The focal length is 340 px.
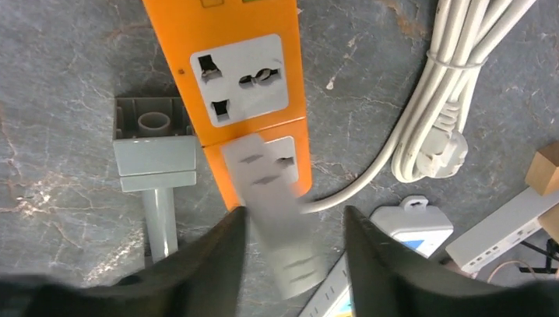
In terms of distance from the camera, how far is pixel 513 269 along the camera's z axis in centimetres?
57.9

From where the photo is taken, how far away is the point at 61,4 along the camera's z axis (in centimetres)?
12.6

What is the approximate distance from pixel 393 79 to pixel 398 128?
0.037 meters

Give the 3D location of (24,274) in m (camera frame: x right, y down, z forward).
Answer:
(-0.154, 0.071, 0.209)

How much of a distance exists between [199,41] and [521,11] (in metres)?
0.148

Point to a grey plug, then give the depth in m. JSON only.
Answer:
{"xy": [294, 255], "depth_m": 0.125}

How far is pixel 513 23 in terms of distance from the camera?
15.7cm

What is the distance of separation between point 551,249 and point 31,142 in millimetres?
649

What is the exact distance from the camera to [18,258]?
200 millimetres

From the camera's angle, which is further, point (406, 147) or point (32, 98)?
point (406, 147)

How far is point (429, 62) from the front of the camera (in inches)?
7.32

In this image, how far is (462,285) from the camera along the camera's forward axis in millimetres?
61

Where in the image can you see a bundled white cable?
(446,83)

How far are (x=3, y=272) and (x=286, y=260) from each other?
0.184 meters

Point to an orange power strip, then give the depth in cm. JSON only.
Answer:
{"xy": [228, 29], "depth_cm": 11.5}

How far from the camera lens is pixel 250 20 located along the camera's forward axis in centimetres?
11.5

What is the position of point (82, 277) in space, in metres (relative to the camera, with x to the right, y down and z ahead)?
(-0.131, 0.080, 0.228)

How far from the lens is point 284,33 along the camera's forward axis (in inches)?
4.78

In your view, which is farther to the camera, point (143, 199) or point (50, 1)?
point (143, 199)

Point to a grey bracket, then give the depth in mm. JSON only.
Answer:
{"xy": [154, 155], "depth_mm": 141}

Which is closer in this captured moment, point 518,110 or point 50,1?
point 50,1
